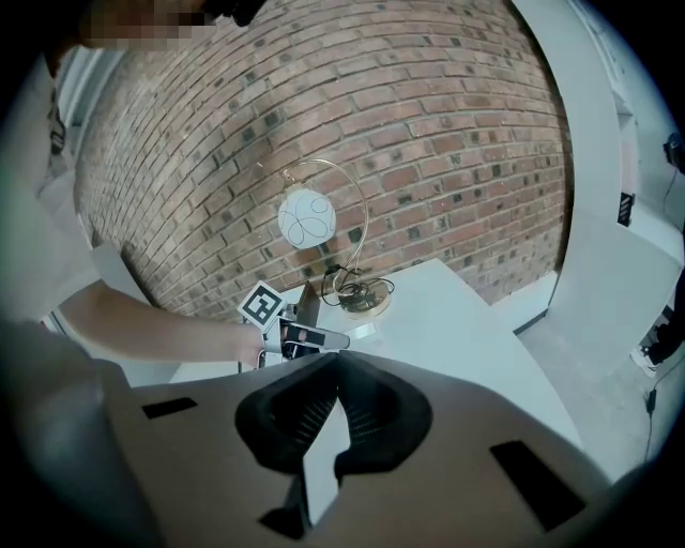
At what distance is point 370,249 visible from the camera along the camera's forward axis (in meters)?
0.51

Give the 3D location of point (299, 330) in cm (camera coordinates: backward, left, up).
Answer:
(-25.0, 6.8, -9.6)

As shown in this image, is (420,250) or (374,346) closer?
(374,346)

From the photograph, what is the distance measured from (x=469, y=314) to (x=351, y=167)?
46.9 cm

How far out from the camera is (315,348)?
0.26 m

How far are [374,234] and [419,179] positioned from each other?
0.705 ft

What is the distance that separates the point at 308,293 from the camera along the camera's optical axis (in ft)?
1.63

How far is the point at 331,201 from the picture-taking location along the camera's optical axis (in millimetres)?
445

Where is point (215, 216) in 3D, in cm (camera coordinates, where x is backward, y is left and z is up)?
(-45.8, 42.9, 18.7)

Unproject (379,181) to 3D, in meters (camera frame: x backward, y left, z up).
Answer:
(-0.415, -0.109, 0.254)

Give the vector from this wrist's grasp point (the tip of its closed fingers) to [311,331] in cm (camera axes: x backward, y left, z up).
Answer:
(-14.4, 4.0, -4.5)

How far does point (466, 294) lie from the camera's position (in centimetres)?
34.0

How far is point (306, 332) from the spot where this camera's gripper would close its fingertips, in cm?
15.9

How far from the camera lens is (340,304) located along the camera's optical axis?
466mm

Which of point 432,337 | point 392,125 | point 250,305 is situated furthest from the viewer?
point 392,125

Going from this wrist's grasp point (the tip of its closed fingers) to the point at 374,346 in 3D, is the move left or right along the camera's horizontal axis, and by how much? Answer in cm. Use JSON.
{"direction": "right", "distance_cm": 8.2}

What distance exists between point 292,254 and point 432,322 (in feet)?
1.49

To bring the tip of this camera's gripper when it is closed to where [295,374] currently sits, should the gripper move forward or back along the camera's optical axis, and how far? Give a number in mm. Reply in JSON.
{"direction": "back", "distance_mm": 38}

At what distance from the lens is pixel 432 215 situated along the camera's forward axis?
454mm

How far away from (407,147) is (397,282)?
403mm

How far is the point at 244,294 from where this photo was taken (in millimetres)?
612

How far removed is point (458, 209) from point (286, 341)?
601 millimetres

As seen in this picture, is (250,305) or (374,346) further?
(374,346)

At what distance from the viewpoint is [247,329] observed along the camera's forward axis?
236mm

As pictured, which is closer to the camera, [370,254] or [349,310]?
[349,310]

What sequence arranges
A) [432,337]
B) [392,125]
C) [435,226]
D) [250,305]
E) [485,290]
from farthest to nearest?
[485,290], [435,226], [392,125], [432,337], [250,305]

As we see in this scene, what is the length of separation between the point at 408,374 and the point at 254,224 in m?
0.55
